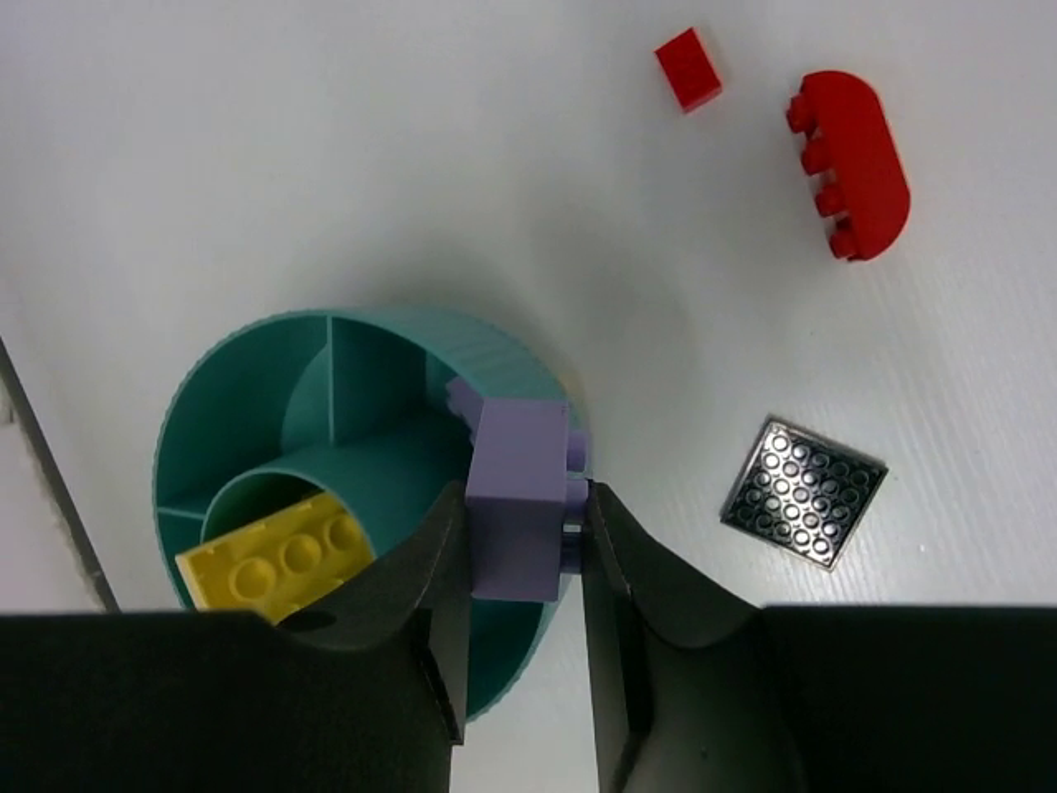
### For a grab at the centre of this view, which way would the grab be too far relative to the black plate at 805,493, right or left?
left

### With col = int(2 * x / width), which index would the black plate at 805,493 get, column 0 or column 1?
column 1

